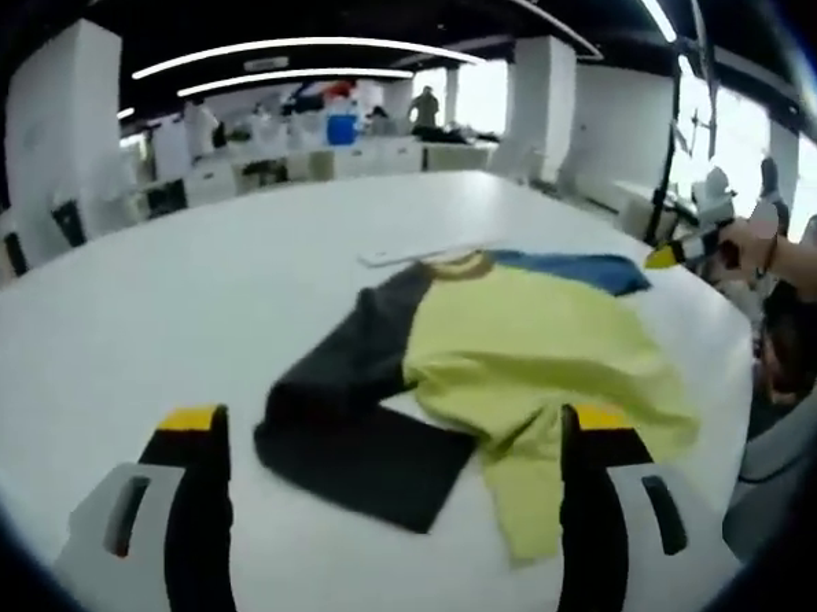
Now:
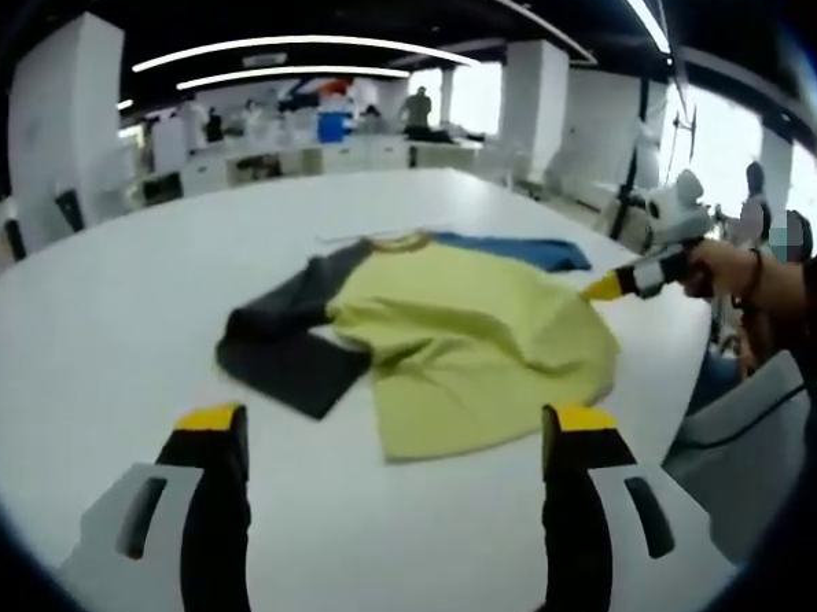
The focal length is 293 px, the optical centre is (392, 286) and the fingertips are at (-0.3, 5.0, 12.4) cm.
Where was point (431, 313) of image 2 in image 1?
[529, 366]
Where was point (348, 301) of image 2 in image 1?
[427, 358]
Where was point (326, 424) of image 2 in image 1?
[434, 537]
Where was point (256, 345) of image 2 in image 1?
[317, 433]
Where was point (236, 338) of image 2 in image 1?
[287, 424]
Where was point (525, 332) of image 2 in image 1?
[633, 379]
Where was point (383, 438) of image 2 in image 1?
[506, 538]
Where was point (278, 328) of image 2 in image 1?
[347, 407]
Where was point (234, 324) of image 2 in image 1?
[281, 405]
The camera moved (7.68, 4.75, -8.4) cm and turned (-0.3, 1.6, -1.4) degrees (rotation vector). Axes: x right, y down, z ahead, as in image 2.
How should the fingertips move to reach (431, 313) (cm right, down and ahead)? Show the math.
Match in image 1: (529, 366)
Lens distortion: too large to triangulate
Depth by eye ≈ 33.2 cm
Right of the camera = (x − centre x) × depth ÷ focal length = (431 − 392) × 33.2 ÷ 293 = 4.4 cm
Down from the camera = (y − centre y) × depth ÷ focal length = (313 − 286) × 33.2 ÷ 293 = 3.1 cm
Offset = (right, down, depth) − fingertips = (4.4, 3.1, 33.2) − (-0.3, 5.0, 12.4) = (4.7, -1.9, 20.8) cm
Is that point where the fingertips would close? no
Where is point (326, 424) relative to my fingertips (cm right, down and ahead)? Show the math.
Match in image 1: (434, 537)
Lens distortion: too large to triangulate
Depth by eye ≈ 22.3 cm
Right of the camera ≈ -5.6 cm
Down from the camera ≈ 11.7 cm
Offset = (right, down, depth) − fingertips = (-5.6, 11.7, 22.3) − (-0.3, 5.0, 12.4) = (-5.3, 6.7, 9.9) cm
Is that point where the fingertips would close? no
